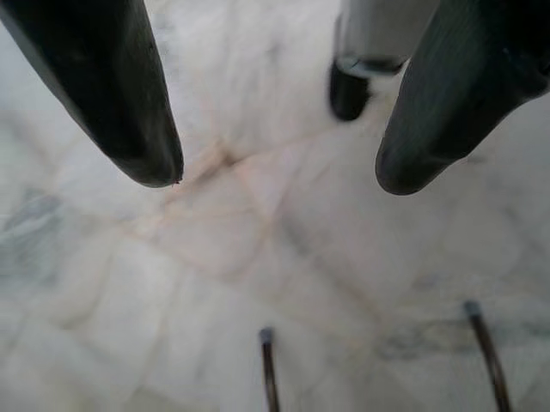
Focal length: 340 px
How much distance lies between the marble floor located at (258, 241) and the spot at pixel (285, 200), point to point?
3.7 inches
